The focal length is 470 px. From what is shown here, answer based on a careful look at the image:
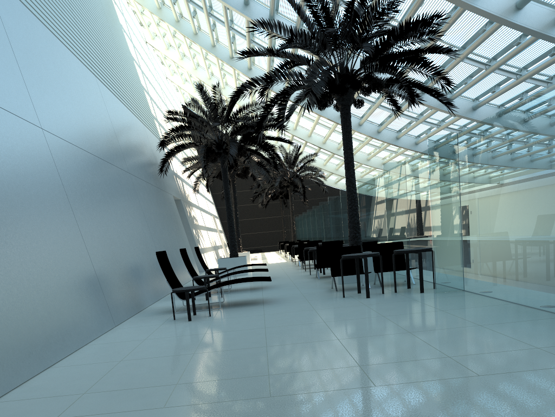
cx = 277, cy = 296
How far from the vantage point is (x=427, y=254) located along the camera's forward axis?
981 cm

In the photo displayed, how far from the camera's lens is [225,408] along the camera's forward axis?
11.4ft

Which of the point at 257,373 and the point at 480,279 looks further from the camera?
the point at 480,279

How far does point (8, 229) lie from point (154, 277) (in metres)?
6.00

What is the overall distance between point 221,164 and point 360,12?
7.37 m

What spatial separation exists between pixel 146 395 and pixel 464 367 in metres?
2.67

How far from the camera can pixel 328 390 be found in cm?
368

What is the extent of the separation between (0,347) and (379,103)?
58.1ft

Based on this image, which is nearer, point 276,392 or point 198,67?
point 276,392

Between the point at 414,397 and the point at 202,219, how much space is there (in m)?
24.4

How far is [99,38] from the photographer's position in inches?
558

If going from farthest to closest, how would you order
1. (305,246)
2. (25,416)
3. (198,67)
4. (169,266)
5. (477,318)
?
(198,67)
(305,246)
(169,266)
(477,318)
(25,416)

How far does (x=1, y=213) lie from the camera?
5332mm

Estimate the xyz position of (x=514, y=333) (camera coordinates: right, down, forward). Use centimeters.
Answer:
(247, 38, 493)

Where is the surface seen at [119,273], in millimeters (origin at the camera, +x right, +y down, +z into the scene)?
(-2952, -423, 8830)

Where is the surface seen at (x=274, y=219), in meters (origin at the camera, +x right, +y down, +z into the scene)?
(-0.26, -6.76, 41.29)

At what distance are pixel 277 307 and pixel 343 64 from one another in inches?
238

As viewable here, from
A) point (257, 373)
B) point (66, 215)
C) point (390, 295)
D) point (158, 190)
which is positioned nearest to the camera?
point (257, 373)

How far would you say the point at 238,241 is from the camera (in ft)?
74.4

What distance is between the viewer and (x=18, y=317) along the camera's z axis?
500cm

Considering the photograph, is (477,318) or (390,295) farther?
(390,295)

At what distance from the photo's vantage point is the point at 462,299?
7328 mm

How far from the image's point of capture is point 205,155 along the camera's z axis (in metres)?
14.9
